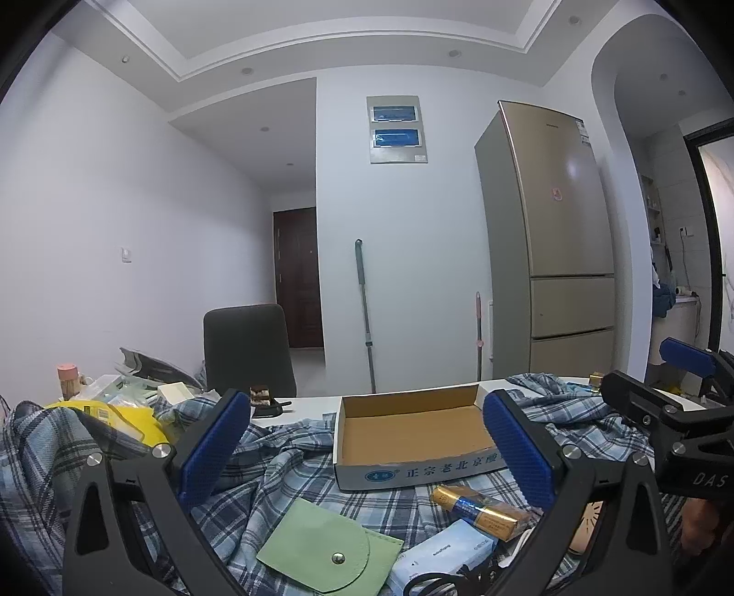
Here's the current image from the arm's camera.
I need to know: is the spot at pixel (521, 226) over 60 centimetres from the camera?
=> yes
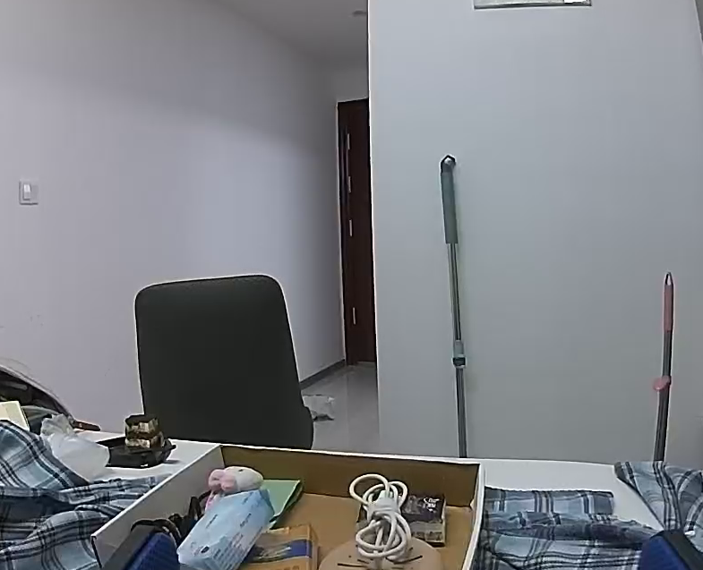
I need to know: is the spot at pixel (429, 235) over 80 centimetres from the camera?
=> yes
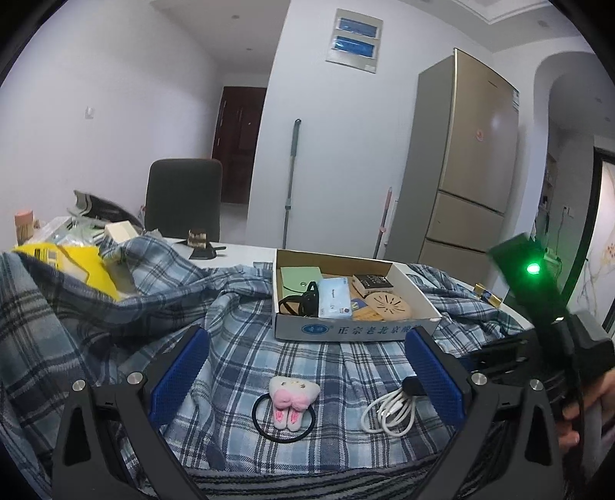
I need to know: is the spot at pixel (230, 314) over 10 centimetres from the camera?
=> yes
